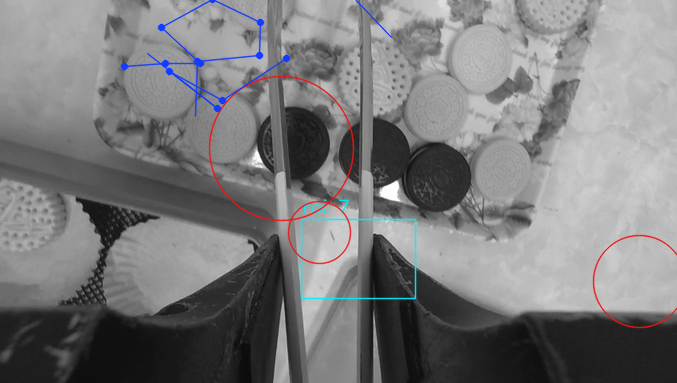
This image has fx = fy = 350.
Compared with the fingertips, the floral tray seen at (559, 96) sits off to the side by six inches to the right.
